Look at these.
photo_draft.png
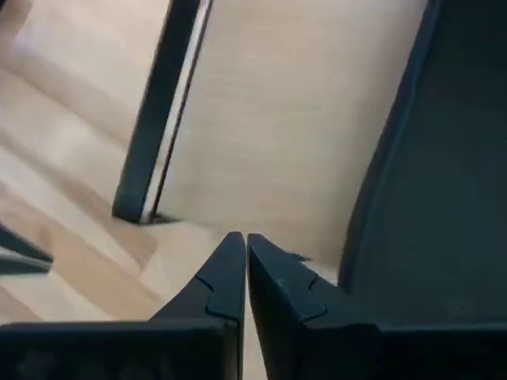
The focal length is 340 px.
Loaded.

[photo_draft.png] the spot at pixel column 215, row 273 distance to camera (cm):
7.6
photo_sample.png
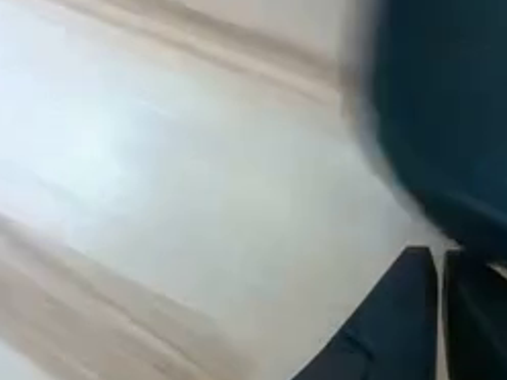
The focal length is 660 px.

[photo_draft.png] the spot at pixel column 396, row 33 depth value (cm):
29.3
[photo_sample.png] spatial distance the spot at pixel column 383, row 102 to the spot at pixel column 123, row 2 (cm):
6.8
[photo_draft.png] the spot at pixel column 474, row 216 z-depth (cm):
25.3
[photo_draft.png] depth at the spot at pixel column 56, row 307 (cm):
31.0
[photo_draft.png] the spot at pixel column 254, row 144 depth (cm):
29.4
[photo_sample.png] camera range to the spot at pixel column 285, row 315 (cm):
13.4
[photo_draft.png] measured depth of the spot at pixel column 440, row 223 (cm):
25.5
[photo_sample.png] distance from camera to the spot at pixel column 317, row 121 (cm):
13.5
